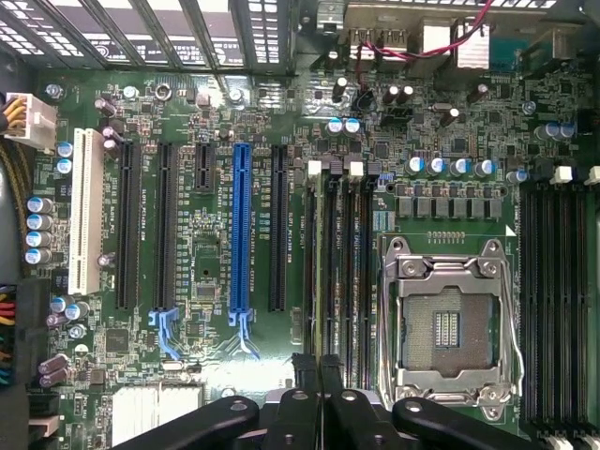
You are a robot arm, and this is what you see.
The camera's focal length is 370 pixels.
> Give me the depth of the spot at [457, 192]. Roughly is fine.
Maybe 21 cm.
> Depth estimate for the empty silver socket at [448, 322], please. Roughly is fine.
The depth is 21 cm.
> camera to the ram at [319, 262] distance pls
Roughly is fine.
Roughly 20 cm from the viewpoint.
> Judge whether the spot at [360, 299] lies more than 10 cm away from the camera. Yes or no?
yes
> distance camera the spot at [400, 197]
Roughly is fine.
Somewhere near 21 cm.
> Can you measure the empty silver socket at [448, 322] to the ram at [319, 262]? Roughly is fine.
About 8 cm, straight-line.
